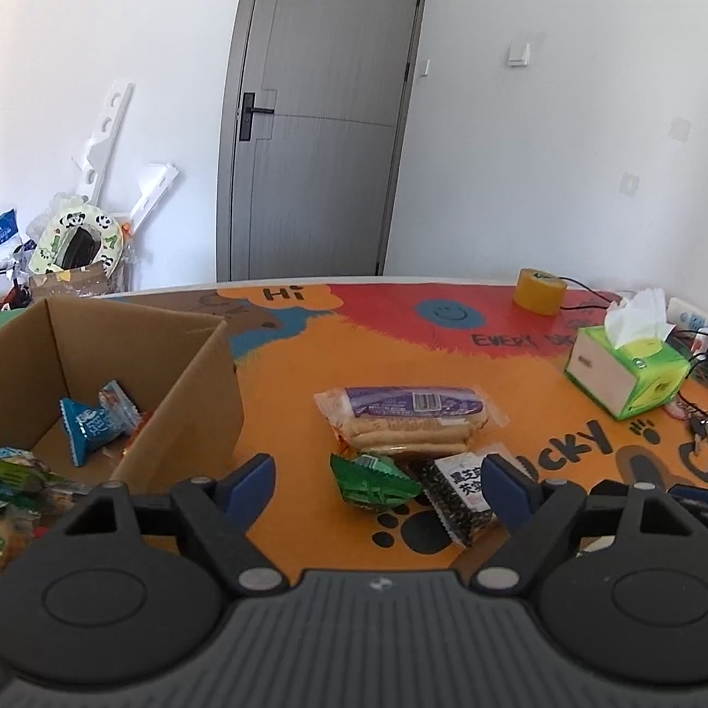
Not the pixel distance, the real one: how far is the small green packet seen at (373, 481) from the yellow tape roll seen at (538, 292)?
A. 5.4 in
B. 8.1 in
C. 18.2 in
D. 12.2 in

C. 18.2 in

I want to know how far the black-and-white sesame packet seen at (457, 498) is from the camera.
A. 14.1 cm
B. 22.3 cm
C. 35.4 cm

B. 22.3 cm

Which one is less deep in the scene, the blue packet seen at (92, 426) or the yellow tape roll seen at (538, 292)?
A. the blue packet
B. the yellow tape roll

A. the blue packet

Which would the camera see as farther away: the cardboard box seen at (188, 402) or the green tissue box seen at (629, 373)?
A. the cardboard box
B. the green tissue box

B. the green tissue box

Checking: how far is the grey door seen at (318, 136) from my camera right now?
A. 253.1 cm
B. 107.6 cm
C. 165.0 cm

C. 165.0 cm

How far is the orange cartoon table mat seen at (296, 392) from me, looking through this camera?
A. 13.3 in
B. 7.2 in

A. 13.3 in

